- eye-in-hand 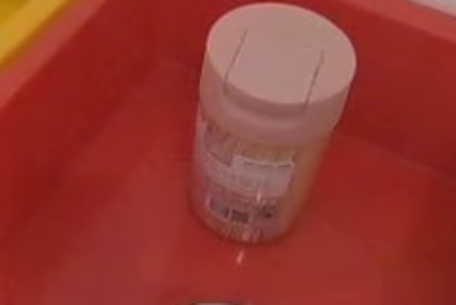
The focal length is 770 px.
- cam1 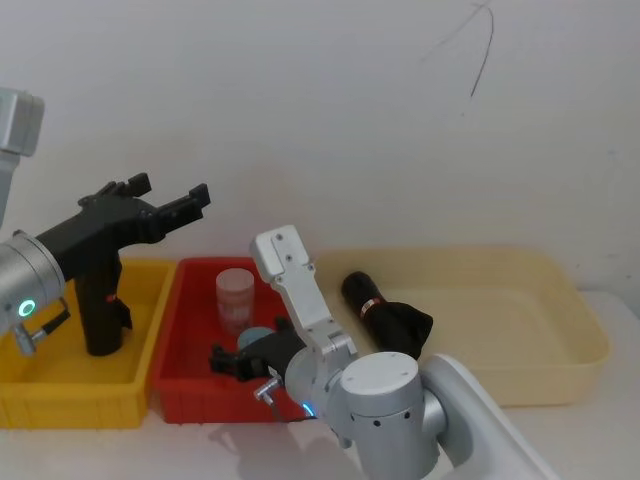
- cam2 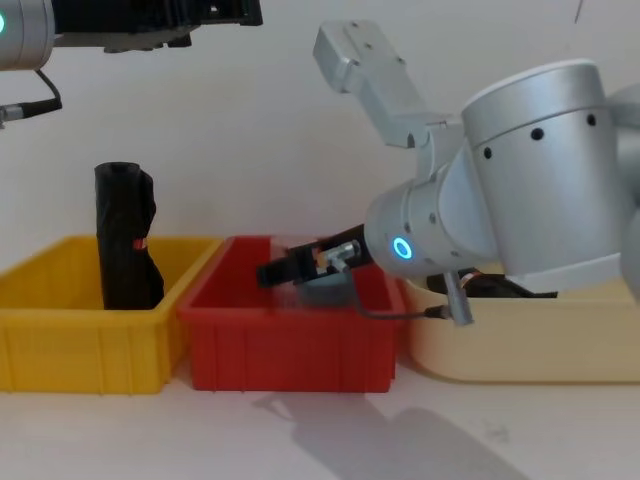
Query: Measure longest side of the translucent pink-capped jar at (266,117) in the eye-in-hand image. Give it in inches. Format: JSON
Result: {"result_in": 3.5}
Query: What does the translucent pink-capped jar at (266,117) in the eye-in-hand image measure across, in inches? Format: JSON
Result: {"result_in": 1.8}
